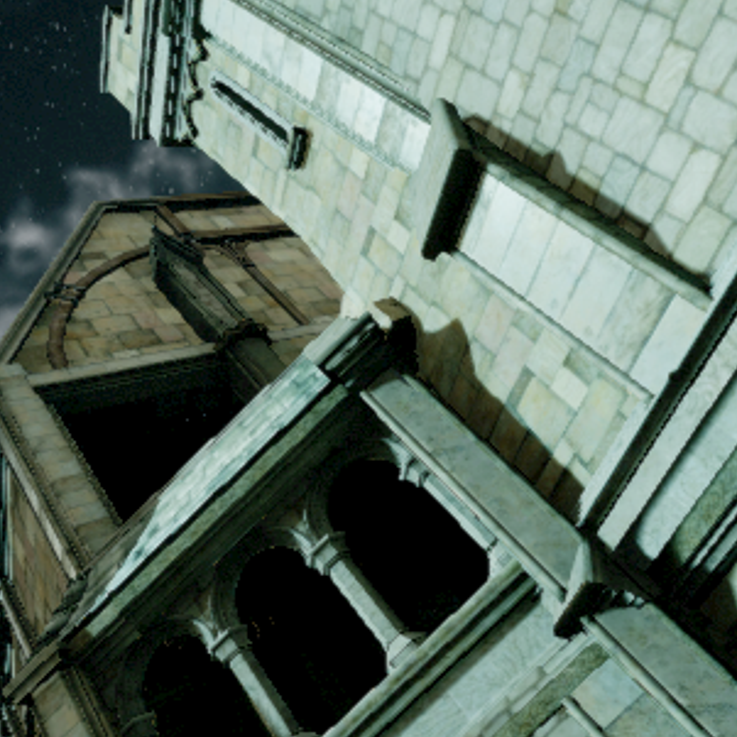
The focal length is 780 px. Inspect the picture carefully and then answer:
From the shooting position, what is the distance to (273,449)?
8.10m

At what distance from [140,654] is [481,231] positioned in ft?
18.2

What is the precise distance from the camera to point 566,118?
20.6 ft

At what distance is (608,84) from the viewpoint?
597 centimetres

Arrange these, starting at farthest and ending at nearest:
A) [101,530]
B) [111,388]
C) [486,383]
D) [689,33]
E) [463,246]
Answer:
[111,388]
[101,530]
[486,383]
[463,246]
[689,33]

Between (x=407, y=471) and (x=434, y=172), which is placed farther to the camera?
(x=407, y=471)

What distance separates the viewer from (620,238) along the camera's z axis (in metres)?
5.79

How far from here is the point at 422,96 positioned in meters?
7.61

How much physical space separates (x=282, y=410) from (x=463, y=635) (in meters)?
3.37

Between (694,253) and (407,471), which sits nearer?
(694,253)

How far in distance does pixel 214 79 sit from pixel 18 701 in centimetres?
804

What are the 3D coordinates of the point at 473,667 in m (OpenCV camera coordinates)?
(0.88, 2.59, 6.68)

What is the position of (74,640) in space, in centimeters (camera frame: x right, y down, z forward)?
(-312, 289, 795)

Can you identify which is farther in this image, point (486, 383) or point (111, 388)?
point (111, 388)

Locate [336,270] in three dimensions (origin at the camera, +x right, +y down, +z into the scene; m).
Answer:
(-0.40, -1.11, 9.21)

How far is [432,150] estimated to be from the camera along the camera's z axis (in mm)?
7141

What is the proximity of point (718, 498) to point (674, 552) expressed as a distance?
1.91ft

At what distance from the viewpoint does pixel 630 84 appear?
19.1 ft

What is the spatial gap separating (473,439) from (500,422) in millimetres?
505

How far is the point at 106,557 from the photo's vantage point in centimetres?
945

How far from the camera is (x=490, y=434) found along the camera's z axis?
742 centimetres

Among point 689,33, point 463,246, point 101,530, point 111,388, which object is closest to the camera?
point 689,33

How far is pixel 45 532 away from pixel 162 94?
651 cm
